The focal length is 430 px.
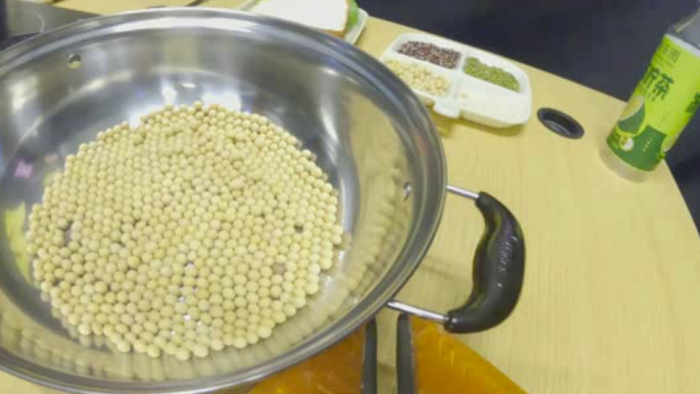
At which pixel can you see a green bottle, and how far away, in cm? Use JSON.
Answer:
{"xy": [662, 95], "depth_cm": 27.6}

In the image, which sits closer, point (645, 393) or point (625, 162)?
point (645, 393)

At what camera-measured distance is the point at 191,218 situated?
198 millimetres

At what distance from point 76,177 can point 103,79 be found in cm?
7.4

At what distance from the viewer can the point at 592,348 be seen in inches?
7.61

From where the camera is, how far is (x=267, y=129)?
23.7 centimetres

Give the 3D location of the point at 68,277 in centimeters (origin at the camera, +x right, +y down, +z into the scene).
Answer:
(-12.9, 4.5, 16.0)

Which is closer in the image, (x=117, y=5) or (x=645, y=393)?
(x=645, y=393)

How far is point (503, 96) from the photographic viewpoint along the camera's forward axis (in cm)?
37.9

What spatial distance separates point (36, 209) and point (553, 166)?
0.37 metres

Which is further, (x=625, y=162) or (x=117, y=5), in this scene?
(x=117, y=5)

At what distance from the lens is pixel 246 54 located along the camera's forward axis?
0.24 metres

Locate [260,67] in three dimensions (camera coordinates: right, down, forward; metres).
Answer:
(-0.055, -0.087, 0.241)

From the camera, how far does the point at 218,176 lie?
0.708 feet

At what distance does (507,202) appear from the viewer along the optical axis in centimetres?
28.4

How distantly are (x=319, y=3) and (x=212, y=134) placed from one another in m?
0.31

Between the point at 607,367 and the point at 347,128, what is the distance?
0.21m

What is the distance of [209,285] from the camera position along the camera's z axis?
176 mm
